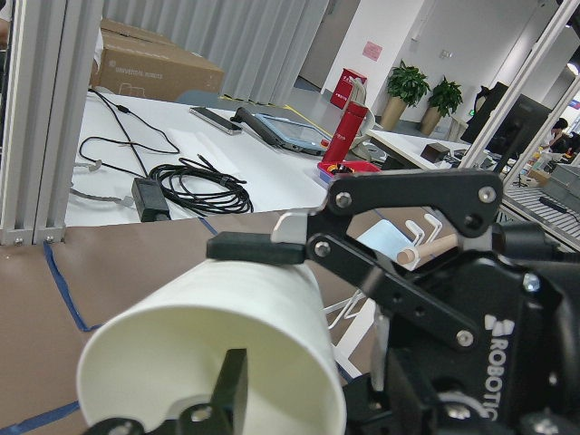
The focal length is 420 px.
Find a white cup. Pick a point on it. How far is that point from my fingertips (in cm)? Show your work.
Where the fingertips would meet: pixel (324, 369), depth ≈ 16.0 cm
White cup: pixel (154, 358), depth ≈ 15.6 cm
Ahead = object depth − fingertip depth = 15.6 − 16.0 = -0.4 cm
Right of the fingertips ≈ -6.4 cm
Down from the fingertips ≈ -0.6 cm
Total distance = √(ahead² + right² + down²) = √((-0.4)² + (-6.4)² + (-0.6)²) = 6.4 cm
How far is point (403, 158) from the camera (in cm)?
207.2
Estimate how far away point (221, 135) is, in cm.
125.0
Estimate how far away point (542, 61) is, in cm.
114.7
